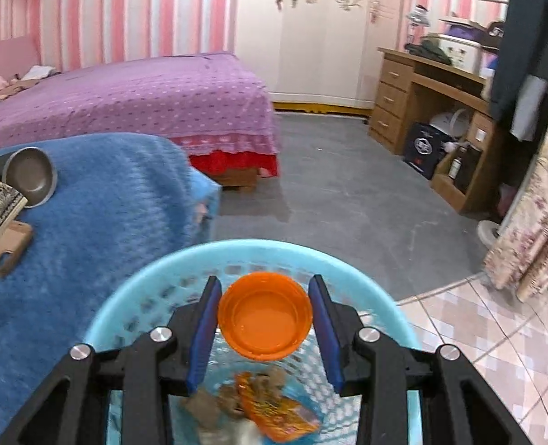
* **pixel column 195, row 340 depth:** 0.08 m
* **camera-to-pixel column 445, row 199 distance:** 1.40 m
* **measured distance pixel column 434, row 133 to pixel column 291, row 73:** 1.33 m
